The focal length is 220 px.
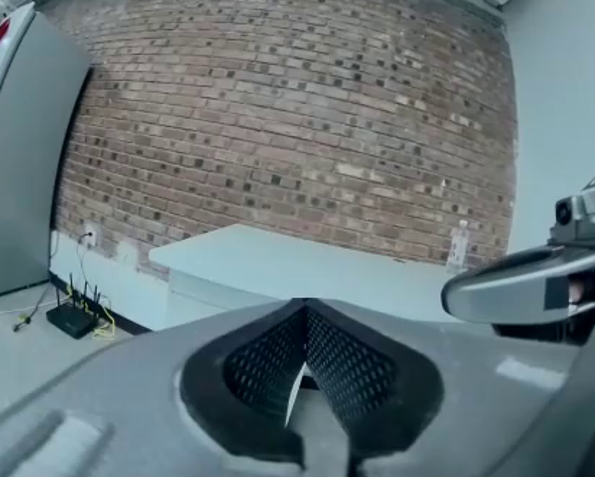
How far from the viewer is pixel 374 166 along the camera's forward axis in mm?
921

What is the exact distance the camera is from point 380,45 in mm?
808

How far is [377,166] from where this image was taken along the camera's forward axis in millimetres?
921

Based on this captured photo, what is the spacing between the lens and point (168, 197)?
3.184 feet

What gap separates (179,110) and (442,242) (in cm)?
147.4

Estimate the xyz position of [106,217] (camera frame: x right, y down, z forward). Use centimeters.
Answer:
(-106.0, -6.8, 100.0)

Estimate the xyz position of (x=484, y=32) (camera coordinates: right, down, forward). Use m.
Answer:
(1.254, -1.285, 0.743)

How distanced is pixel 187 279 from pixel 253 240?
31.0 cm

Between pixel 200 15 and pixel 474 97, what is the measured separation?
1666 millimetres

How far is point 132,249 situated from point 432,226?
5.018 feet

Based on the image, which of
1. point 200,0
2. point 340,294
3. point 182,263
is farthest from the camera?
point 200,0

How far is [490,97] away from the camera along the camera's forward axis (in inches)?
32.68

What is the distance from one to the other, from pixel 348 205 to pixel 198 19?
4.436ft

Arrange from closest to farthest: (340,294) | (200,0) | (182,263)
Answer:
(182,263) → (340,294) → (200,0)

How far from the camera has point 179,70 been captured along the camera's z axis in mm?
856

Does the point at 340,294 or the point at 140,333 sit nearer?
the point at 340,294

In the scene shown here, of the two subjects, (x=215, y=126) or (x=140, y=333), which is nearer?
(x=215, y=126)

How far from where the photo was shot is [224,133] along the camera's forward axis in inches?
35.93

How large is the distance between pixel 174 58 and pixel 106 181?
778 mm

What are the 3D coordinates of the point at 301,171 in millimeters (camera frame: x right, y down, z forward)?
(15, -297, 934)

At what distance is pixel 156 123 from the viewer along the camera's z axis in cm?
90.9

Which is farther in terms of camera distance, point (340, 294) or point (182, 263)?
point (340, 294)

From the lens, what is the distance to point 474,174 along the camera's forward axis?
91.1 cm
